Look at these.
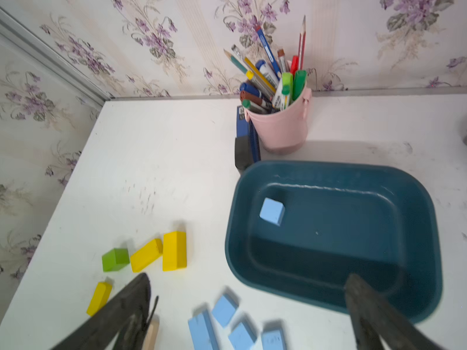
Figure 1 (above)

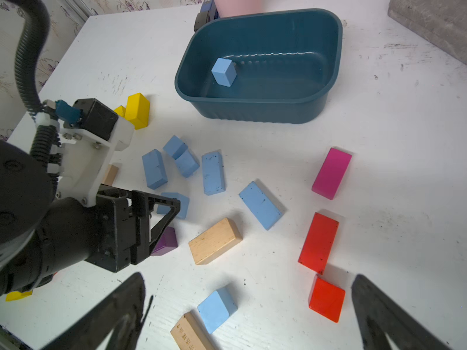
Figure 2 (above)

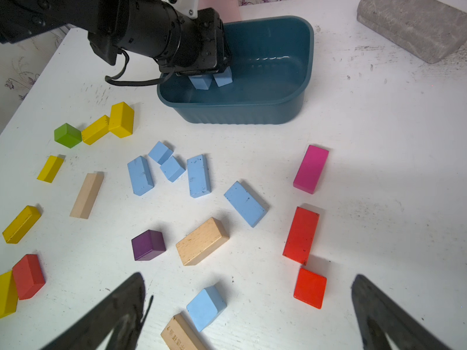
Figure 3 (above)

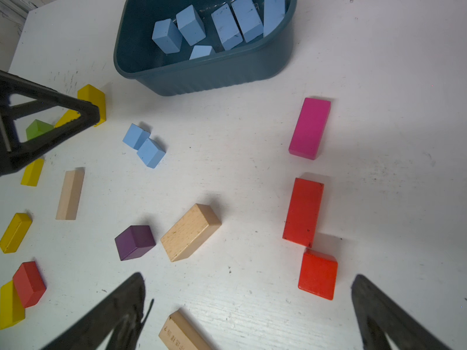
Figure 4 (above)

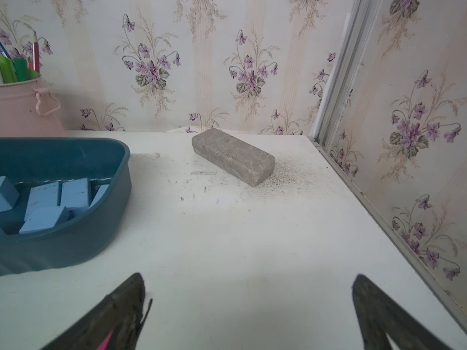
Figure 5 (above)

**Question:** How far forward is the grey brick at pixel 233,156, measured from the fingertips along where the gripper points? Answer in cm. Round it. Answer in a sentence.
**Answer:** It's 27 centimetres.

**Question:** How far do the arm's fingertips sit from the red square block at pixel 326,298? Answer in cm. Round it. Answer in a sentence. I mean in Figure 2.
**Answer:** That's about 4 centimetres.

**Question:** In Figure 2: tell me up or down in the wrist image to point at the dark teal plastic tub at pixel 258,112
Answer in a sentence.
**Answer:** The answer is up.

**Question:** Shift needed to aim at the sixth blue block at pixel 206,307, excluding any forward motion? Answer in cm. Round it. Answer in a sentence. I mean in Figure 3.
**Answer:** The offset is 5 centimetres to the left and 14 centimetres down.

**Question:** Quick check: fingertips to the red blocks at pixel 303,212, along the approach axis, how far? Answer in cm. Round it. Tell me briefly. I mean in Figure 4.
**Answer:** The red blocks at pixel 303,212: 10 centimetres.

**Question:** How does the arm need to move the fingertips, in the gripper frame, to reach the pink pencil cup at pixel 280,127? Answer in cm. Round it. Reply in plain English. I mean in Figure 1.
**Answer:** 5 centimetres to the right, 1 centimetre up and 23 centimetres forward to reach the pink pencil cup at pixel 280,127.

